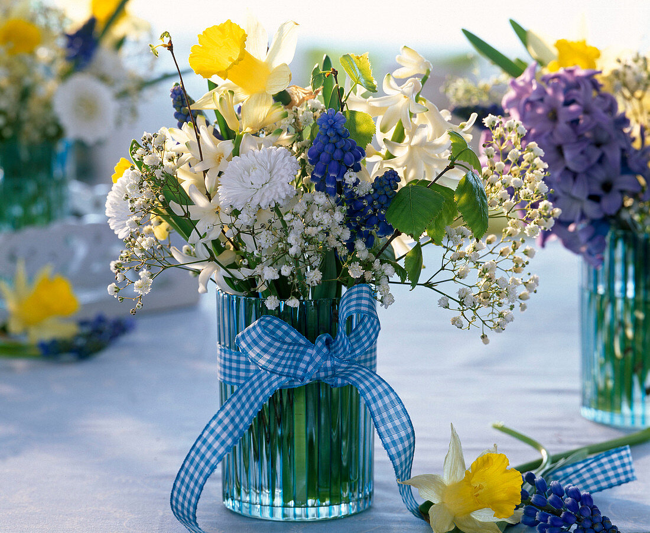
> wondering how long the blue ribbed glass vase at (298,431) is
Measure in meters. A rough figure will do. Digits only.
0.11
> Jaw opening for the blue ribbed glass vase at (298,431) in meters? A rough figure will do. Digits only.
0.07
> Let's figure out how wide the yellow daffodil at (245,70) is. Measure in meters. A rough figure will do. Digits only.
0.05
